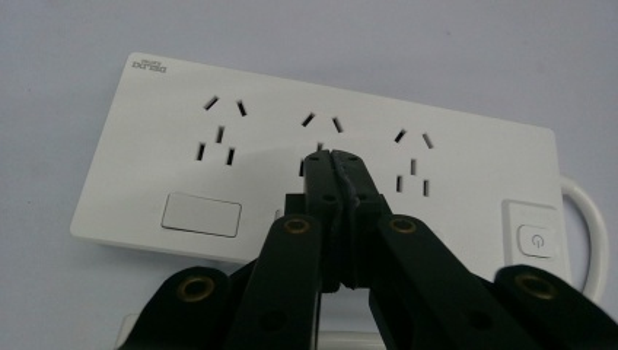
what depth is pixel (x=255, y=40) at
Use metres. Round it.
about 0.18 metres
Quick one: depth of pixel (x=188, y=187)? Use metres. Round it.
about 0.13 metres
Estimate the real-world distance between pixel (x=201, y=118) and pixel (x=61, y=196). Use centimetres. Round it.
about 8 centimetres
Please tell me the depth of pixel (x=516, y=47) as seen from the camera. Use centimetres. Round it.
about 21 centimetres
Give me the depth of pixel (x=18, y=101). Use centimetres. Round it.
about 15 centimetres
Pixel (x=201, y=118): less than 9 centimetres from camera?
no
